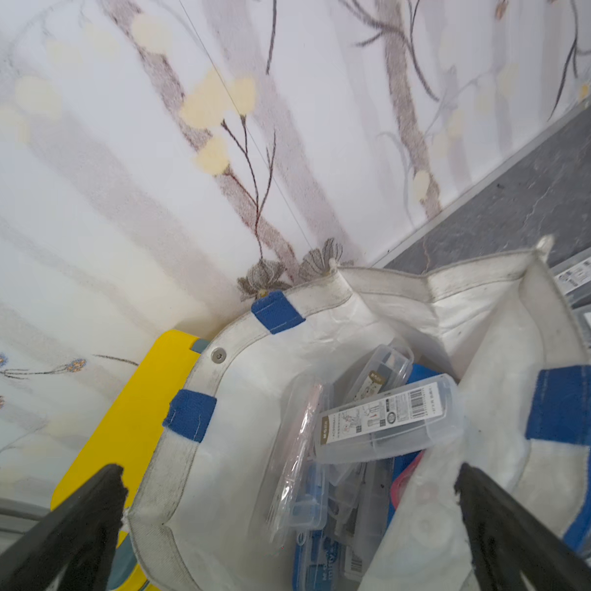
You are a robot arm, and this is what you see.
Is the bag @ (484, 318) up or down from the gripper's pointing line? It's down.
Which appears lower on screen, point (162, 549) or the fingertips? Point (162, 549) is lower in the photo.
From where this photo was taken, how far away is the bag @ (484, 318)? Somewhere near 9.5 inches.
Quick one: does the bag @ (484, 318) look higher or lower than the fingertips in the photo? The bag @ (484, 318) is higher in the photo.
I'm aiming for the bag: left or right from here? The bag? right.
